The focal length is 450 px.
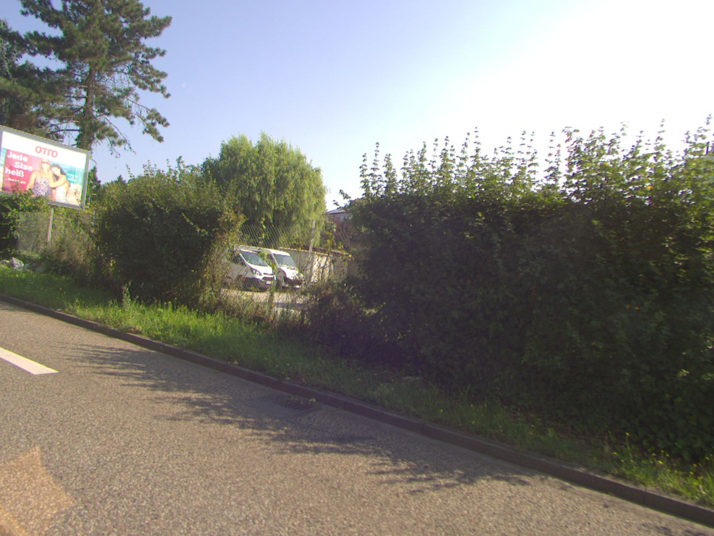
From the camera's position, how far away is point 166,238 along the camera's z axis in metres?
10.0

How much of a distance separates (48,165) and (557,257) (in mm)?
23187

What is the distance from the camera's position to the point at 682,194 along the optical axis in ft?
15.9

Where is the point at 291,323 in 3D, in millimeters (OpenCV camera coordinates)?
(-1187, 969, 8301)

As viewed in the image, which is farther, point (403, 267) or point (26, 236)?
point (26, 236)

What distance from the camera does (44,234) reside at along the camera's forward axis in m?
15.7

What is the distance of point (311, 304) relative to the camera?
8.09 m

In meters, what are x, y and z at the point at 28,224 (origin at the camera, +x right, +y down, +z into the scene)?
(-12.20, -1.57, 17.06)

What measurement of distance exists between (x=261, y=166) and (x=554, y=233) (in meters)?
29.6

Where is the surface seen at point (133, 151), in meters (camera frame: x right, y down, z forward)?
(-13.96, -6.97, 28.66)

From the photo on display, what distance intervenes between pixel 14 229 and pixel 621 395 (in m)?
19.7

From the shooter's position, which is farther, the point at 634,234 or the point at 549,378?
the point at 549,378

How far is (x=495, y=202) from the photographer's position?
19.3 feet

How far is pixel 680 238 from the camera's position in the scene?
477cm

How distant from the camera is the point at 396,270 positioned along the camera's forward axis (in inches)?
266

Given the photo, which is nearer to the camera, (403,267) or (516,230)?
(516,230)

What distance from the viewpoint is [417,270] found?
6.26 meters

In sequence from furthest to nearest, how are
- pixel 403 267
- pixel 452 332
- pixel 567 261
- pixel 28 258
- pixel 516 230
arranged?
pixel 28 258 → pixel 403 267 → pixel 452 332 → pixel 516 230 → pixel 567 261

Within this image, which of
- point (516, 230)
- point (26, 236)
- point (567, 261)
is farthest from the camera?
point (26, 236)

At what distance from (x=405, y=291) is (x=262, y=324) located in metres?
3.29

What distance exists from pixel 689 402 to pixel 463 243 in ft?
9.58

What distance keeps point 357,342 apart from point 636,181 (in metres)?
4.30

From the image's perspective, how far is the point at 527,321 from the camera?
5.47 metres
